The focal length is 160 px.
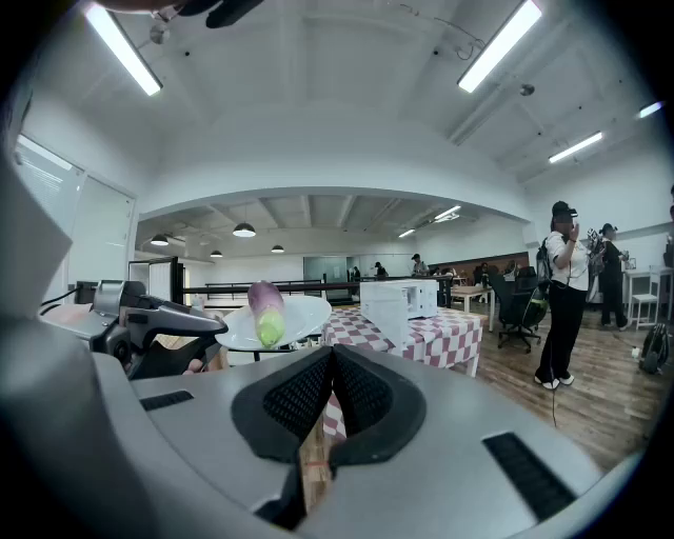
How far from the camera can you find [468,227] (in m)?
4.732

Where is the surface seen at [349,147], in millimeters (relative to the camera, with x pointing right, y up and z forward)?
(182, 1697, 1954)

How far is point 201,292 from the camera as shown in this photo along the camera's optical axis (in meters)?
1.766

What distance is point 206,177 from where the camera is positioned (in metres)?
1.678

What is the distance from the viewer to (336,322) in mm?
1063

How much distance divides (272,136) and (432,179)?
250.6 cm

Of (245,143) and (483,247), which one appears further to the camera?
(483,247)

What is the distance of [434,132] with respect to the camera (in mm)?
2189

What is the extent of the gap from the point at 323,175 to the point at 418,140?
1.892 m

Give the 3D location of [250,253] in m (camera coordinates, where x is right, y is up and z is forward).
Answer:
(-3.693, 0.589, 6.321)

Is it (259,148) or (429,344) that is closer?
(429,344)

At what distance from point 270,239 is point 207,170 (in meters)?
4.934

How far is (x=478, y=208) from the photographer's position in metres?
2.383

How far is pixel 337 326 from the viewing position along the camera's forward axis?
38.20 inches

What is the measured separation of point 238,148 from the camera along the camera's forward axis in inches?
69.25

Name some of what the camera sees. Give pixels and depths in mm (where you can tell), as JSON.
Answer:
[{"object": "checkered table", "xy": [449, 337], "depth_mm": 719}, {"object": "person", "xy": [562, 306]}, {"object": "plate", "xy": [301, 316]}, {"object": "white microwave", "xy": [398, 301], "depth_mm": 603}, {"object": "eggplant", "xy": [265, 311]}]

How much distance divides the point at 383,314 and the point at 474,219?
6.194 metres

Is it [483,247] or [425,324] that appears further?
[483,247]
